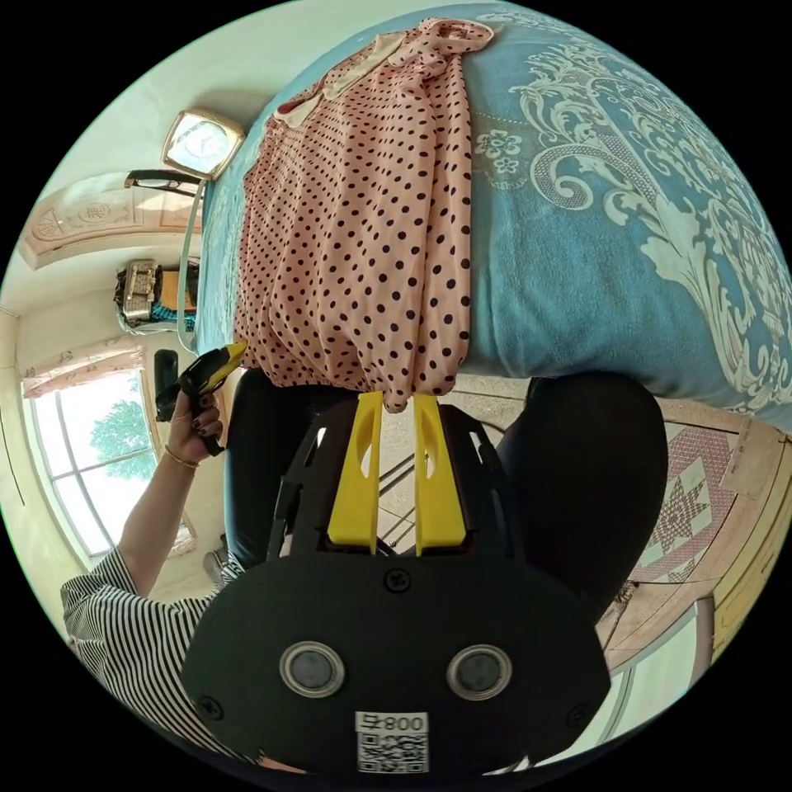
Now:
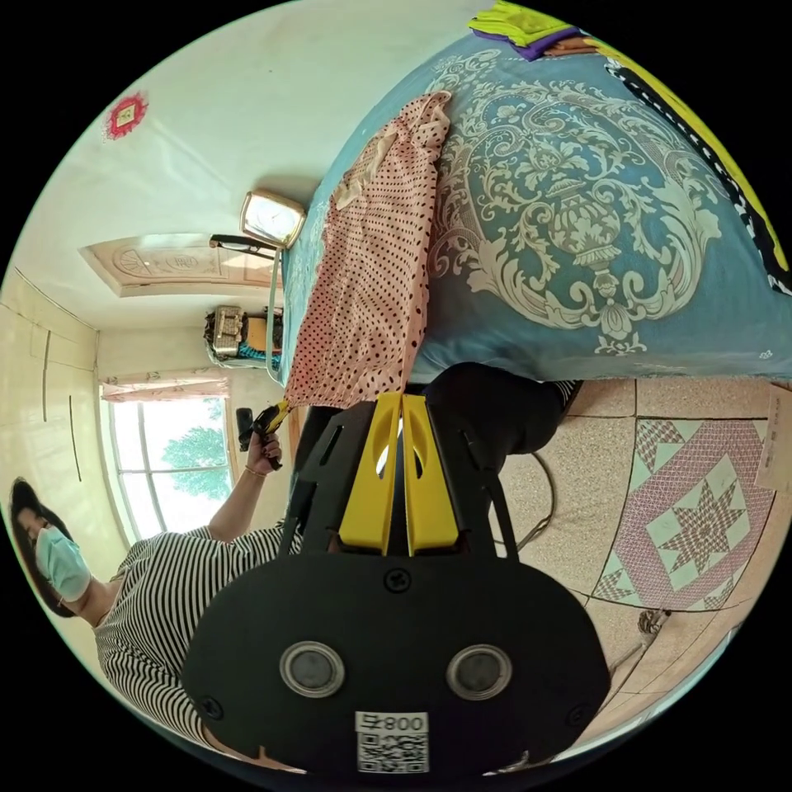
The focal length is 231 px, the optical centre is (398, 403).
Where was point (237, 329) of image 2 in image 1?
[149, 287]
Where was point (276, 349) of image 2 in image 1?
[192, 306]
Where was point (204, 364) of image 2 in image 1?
[115, 333]
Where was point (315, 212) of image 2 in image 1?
[258, 131]
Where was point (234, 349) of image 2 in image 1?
[146, 311]
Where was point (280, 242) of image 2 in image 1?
[206, 173]
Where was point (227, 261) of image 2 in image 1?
[142, 203]
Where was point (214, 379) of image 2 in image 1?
[126, 350]
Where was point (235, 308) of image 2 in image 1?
[148, 261]
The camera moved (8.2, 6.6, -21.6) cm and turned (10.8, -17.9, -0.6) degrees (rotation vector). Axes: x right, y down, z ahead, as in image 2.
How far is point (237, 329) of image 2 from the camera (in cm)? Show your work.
In image 1: (149, 287)
Lens distortion: too large to triangulate
Estimated depth ~ 231.6 cm
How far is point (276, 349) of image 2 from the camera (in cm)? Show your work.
In image 1: (192, 306)
Lens distortion: too large to triangulate
Estimated depth ~ 274.9 cm
